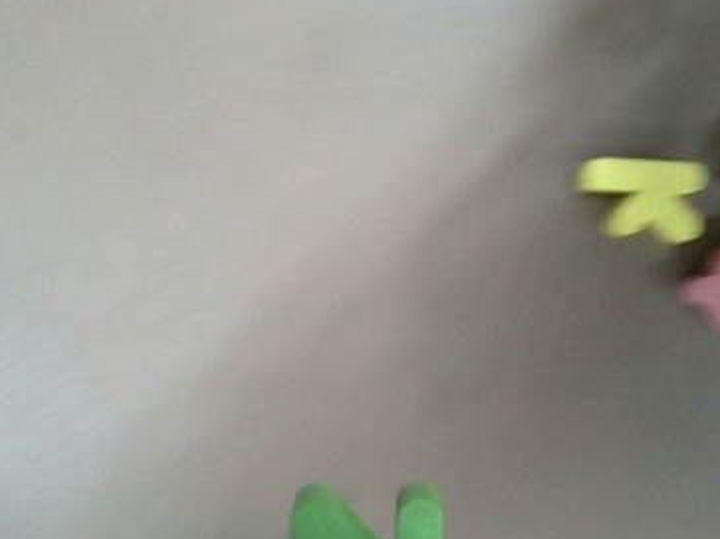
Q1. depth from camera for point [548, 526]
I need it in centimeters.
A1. approximately 22.6 cm

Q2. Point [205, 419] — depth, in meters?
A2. approximately 0.218 m

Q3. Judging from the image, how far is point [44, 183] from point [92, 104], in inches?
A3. approximately 1.0 in

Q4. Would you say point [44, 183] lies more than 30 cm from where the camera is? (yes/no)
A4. no

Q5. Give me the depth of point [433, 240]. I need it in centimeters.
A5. approximately 21.7 cm

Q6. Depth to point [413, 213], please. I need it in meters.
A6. approximately 0.216 m

